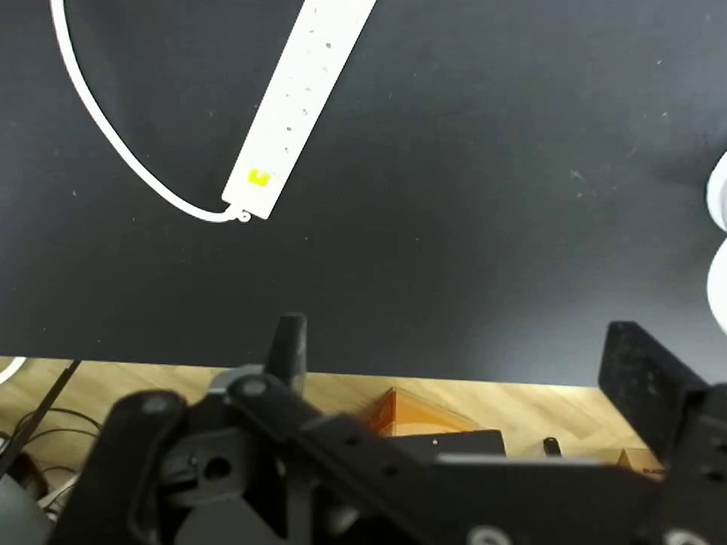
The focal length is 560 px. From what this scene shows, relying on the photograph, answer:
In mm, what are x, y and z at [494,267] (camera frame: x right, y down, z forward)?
(145, -5, 616)

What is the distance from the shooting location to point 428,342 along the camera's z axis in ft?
2.250

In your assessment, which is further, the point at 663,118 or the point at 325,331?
the point at 325,331

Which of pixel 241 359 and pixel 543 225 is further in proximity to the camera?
pixel 241 359

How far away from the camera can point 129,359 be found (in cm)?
73.5

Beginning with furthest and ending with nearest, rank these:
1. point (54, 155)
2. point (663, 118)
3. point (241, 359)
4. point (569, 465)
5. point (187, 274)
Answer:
point (241, 359), point (187, 274), point (54, 155), point (663, 118), point (569, 465)

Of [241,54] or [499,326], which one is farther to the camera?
[499,326]

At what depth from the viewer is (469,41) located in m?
0.481

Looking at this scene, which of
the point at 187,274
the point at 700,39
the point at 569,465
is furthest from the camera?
the point at 187,274

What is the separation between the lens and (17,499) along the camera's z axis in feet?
5.959

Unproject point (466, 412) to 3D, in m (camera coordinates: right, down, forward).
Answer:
(0.341, 0.469, 1.856)

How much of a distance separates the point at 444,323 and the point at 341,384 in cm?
120.2

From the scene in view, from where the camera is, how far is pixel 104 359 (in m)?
0.739

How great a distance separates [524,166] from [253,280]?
322mm

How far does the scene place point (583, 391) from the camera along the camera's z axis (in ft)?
5.800

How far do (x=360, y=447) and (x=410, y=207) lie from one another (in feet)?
1.644

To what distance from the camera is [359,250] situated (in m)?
0.613

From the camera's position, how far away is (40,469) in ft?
7.395

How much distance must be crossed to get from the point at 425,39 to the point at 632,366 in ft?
1.330

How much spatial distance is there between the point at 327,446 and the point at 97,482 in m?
0.036

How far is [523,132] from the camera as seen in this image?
0.526 m

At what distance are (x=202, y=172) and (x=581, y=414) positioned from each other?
5.380 feet

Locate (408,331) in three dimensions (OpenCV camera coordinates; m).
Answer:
(0.055, 0.073, 0.678)
